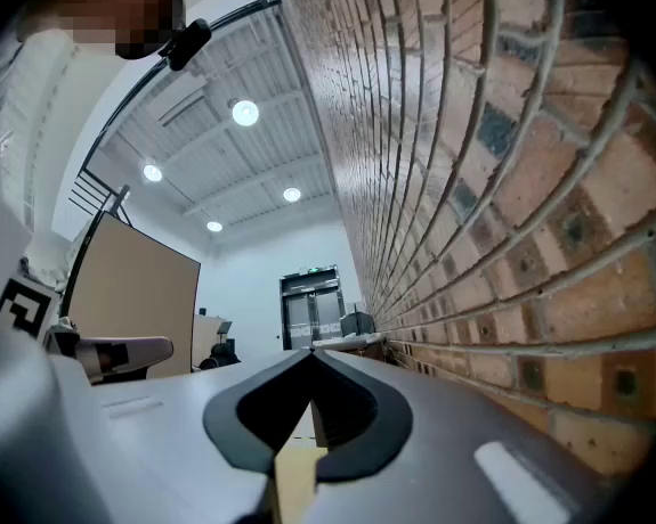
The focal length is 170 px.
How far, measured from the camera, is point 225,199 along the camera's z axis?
465.0cm

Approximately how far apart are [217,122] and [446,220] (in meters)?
4.699

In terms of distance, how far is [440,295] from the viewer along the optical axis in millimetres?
348

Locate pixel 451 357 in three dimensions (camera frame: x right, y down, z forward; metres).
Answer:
(0.282, 0.213, 0.316)

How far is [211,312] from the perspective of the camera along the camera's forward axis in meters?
4.625

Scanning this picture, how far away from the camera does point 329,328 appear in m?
4.168

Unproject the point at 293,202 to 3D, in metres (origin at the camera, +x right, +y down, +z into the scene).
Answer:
(-1.156, -2.055, 5.647)

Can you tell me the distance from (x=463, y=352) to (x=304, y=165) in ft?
15.930

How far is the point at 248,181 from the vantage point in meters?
4.271

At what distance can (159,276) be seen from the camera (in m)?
0.913

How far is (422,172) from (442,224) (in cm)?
11.4

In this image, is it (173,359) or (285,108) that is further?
(285,108)

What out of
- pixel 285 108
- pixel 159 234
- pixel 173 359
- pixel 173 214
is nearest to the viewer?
pixel 173 359

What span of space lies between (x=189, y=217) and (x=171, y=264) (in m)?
5.155

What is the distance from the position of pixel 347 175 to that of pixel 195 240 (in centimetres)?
561.0

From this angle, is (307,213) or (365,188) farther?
(307,213)

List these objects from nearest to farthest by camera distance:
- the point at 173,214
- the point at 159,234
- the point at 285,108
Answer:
1. the point at 285,108
2. the point at 159,234
3. the point at 173,214

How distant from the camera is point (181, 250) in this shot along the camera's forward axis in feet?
13.648

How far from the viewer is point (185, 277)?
112.3 centimetres

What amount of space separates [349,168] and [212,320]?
12.399 ft

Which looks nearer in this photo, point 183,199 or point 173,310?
point 173,310

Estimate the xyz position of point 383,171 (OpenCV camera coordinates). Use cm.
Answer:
(18.7, -30.1, 52.5)

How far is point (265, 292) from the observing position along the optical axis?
186.48 inches
